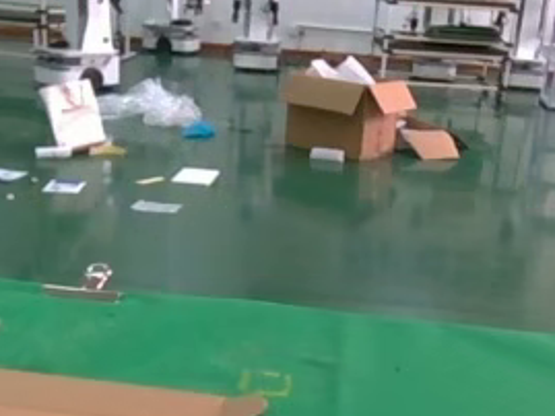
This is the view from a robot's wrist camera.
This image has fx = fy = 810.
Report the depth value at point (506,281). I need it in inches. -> 112.5 inches
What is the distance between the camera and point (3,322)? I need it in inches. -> 27.2 inches
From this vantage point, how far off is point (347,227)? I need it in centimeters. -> 328.2 centimeters
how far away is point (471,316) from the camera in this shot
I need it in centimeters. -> 256.5 centimeters
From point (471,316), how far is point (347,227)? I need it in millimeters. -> 836 millimeters
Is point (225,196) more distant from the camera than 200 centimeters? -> yes
